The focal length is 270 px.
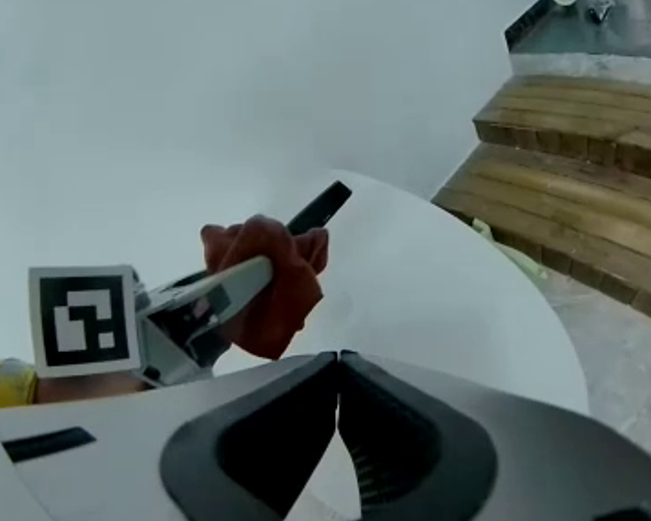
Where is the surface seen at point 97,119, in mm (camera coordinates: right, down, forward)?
(-451, -255, 407)

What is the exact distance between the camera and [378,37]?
56.0 centimetres

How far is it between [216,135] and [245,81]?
134 mm

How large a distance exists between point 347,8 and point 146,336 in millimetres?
751

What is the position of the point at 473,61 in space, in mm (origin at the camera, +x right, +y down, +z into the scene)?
(510, -674, 716)

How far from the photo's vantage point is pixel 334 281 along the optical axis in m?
0.396

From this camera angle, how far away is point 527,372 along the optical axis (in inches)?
8.86

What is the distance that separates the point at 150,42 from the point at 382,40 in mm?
554

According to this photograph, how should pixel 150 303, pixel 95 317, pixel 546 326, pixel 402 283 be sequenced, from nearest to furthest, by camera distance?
pixel 95 317 → pixel 150 303 → pixel 546 326 → pixel 402 283

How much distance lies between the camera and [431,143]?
79.3cm

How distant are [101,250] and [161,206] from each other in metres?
0.174

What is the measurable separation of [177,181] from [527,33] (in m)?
1.441

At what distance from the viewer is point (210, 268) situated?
0.253m

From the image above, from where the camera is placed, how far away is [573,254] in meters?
0.527

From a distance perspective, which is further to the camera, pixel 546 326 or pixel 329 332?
pixel 329 332

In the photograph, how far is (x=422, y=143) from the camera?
77.7 centimetres

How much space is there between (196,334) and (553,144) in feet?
3.297

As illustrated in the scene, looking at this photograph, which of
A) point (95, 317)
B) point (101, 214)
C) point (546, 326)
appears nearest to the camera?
point (95, 317)

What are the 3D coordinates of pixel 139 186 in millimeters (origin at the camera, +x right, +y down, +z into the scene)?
(-392, -142, 505)

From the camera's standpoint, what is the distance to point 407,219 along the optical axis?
0.388 metres

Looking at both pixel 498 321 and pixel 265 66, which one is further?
pixel 265 66

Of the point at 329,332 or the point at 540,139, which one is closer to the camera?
the point at 329,332

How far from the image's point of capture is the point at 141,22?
13.89 inches
